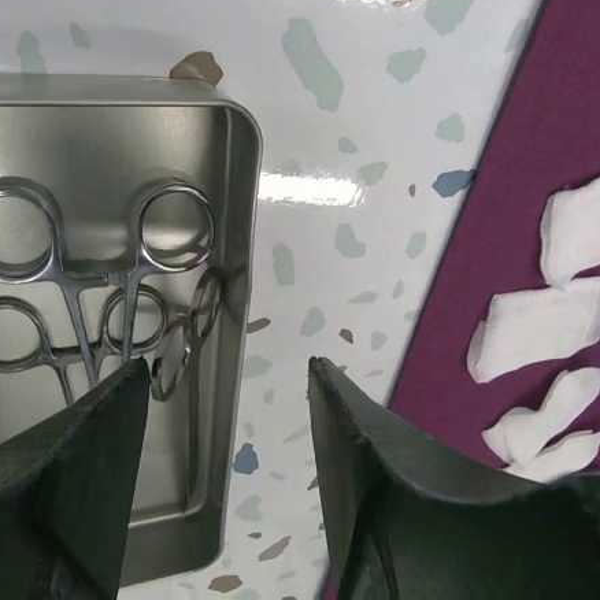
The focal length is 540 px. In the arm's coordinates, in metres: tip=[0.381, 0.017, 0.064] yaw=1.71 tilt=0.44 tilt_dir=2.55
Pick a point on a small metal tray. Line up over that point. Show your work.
Small metal tray: pixel (91, 137)
Going straight down, the gripper lands at: (192, 275)
Offset right in the picture: about -0.028 m
Offset up in the picture: about 0.051 m
Picture right, in the arm's axes = (cos(yaw), sin(yaw)) = (cos(1.71), sin(1.71)) = (-0.139, 0.990)
Picture up, in the arm's axes = (-sin(yaw), cos(yaw)) = (-0.990, -0.139)
Move = offset right * picture right + offset up * picture up = -0.028 * (-0.139, 0.990) + 0.051 * (-0.990, -0.139) = (-0.047, -0.035) m
Target = tip + move = (0.381, 0.017) + (-0.047, -0.035) = (0.334, -0.018) m
Distance to move = sqrt((-0.047)^2 + (-0.035)^2) = 0.059 m
Lined up before moving (within 0.02 m)? 0.059 >= 0.02, so no
